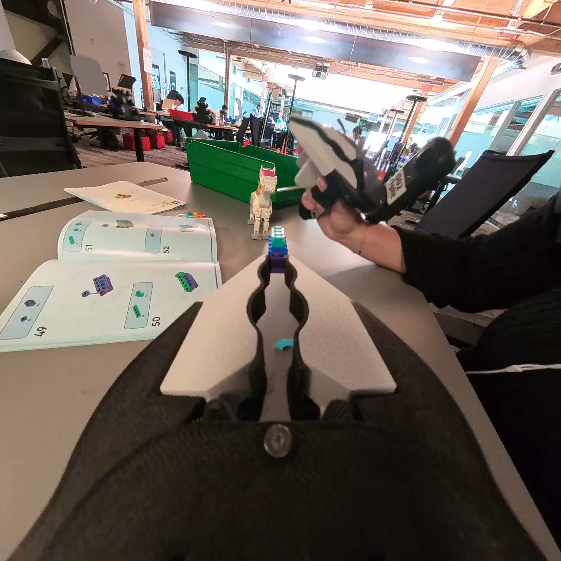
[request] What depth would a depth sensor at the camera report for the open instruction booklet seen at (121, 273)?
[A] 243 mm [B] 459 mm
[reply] A
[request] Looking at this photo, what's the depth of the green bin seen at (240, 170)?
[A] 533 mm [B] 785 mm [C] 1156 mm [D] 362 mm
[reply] A
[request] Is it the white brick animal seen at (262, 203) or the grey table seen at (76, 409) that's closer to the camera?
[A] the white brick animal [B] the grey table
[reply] B
